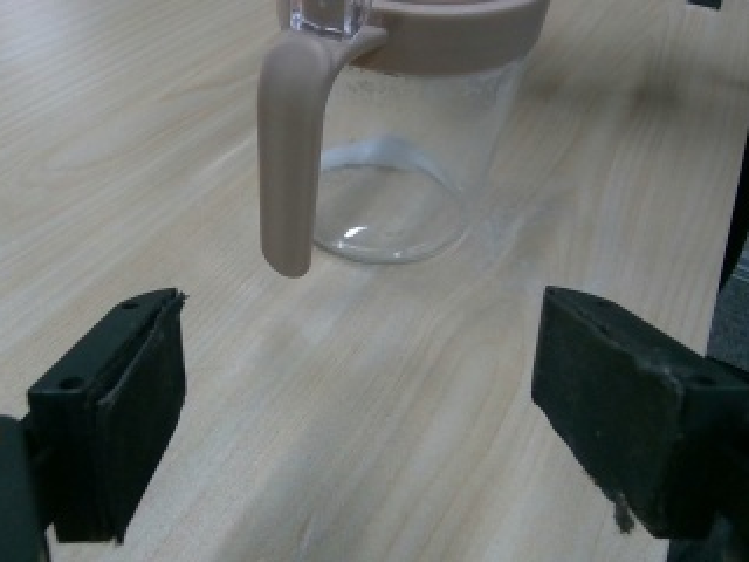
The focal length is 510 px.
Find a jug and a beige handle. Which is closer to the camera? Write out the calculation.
Jug: at (373, 155), depth ≈ 16.0 cm
Beige handle: at (307, 57), depth ≈ 11.6 cm
Comparison: 11.6 < 16.0
Answer: beige handle
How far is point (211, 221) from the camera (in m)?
0.207
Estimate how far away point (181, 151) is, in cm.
23.7
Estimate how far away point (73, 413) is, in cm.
6.4
